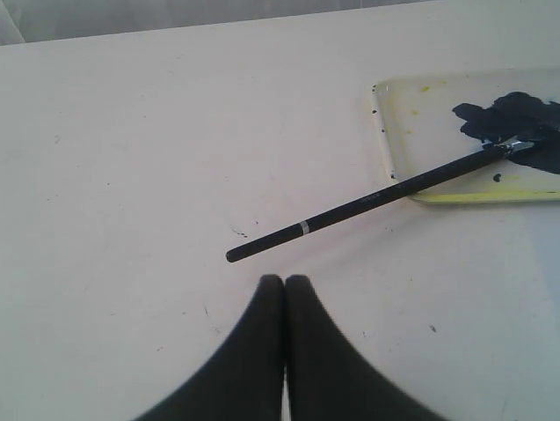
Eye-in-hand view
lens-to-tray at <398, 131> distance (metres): 0.400
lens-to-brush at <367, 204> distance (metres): 0.314
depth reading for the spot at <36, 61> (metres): 0.606
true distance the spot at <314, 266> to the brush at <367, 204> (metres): 0.061
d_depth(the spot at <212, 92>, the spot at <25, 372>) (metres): 0.236
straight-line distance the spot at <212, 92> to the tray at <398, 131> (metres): 0.219
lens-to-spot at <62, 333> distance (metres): 0.274
